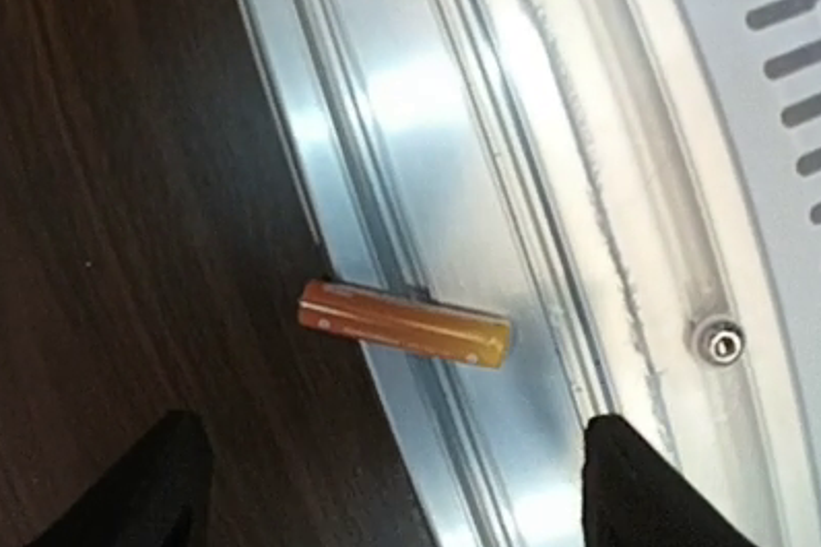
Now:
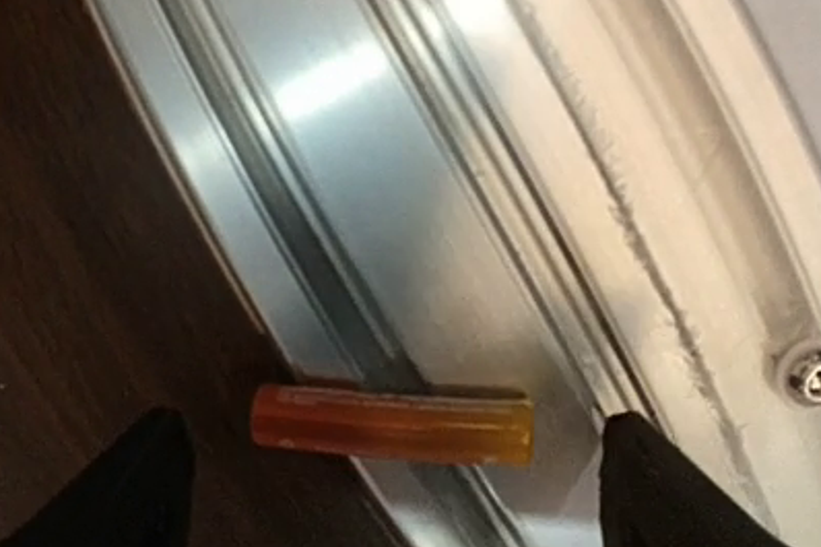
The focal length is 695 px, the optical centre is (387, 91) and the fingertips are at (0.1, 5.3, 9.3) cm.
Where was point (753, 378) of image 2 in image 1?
[675, 337]
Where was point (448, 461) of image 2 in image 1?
[437, 355]
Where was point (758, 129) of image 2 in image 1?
[700, 150]
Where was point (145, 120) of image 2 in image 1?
[262, 75]
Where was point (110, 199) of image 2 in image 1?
[222, 127]
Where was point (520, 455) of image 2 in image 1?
[493, 358]
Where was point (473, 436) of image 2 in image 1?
[460, 342]
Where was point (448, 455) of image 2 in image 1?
[438, 351]
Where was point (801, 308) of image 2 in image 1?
[716, 288]
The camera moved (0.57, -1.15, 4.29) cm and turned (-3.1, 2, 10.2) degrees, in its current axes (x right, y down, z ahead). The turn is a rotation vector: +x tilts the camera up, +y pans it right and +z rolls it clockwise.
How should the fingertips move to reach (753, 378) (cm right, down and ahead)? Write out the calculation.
Same point in image 1: (675, 337)
Lens distortion: too large to triangulate
Depth ≈ 9.4 cm
Right of the camera ≈ 5.8 cm
Down from the camera ≈ 4.6 cm
From the fingertips = (right, down, depth) − fingertips = (5.8, 4.6, 9.4) − (0.1, 5.3, 9.3) = (5.7, -0.7, 0.1) cm
Between the fingers? no
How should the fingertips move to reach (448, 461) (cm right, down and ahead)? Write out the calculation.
Same point in image 1: (437, 355)
Lens distortion: too large to triangulate
Depth ≈ 9.6 cm
Right of the camera ≈ 0.9 cm
Down from the camera ≈ 5.7 cm
From the fingertips = (right, down, depth) − fingertips = (0.9, 5.7, 9.6) − (0.1, 5.3, 9.3) = (0.8, 0.4, 0.3) cm
Between the fingers? yes
